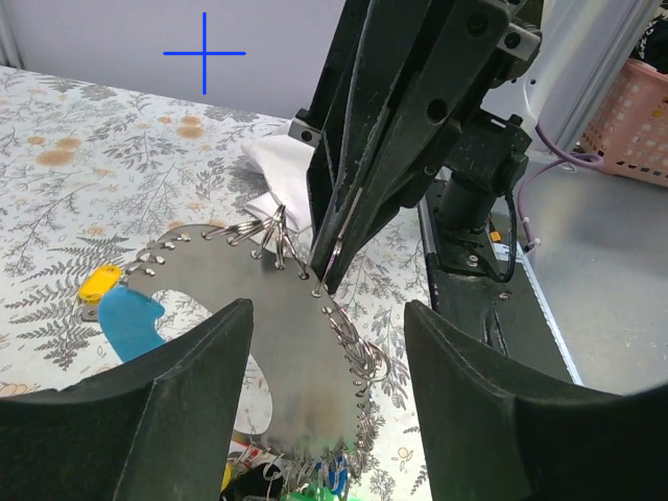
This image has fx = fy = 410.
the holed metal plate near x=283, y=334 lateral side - left
